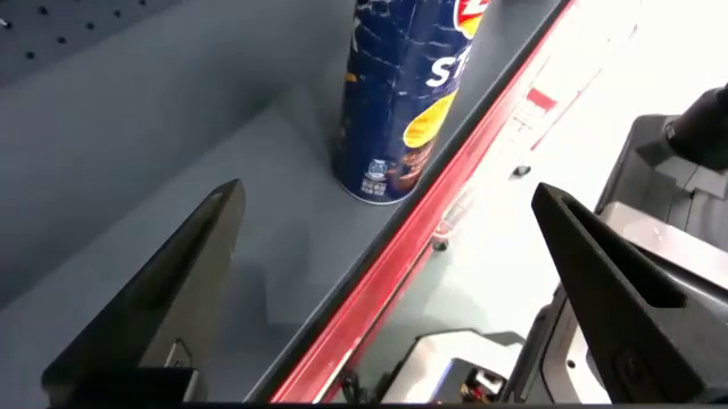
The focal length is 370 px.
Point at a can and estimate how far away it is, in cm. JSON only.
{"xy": [413, 34], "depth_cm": 16.2}
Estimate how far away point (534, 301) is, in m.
1.285
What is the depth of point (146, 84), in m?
0.296
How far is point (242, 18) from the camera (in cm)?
35.4
